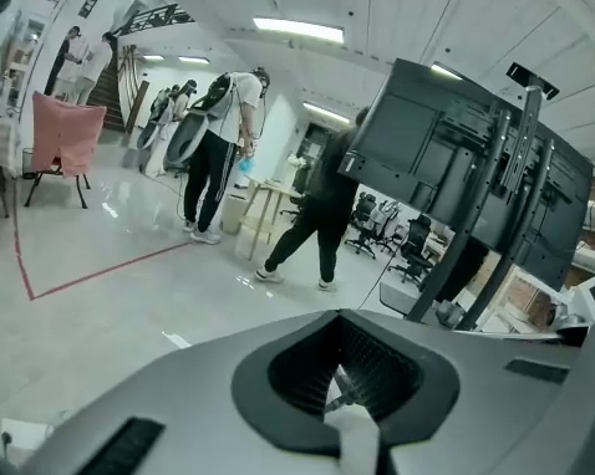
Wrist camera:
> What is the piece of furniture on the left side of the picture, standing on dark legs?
A pink chair
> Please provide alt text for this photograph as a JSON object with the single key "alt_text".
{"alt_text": "A wide-angle view of a bright indoor workspace with several people standing, office chairs in the background and the back of a large screen on a stand."}
> Determine the additional camera distance of the point at (357, 76) over the point at (209, 143).
That's about 1.04 m.
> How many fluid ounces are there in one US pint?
There are 16 US fluid ounces in one US pint.
> What depth does the camera see the point at (418, 264) at?
2.81 m or so.
> Please tell me the depth of the screen stand at (481, 199) as seen from the camera.
Looks like 0.43 m.
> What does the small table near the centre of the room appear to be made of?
The small table appears to be made of light-coloured wood.
> In terms of distance from the camera, by what margin does the point at (171, 258) exceed the point at (430, 212)?
The point at (171, 258) is 0.75 m farther back.
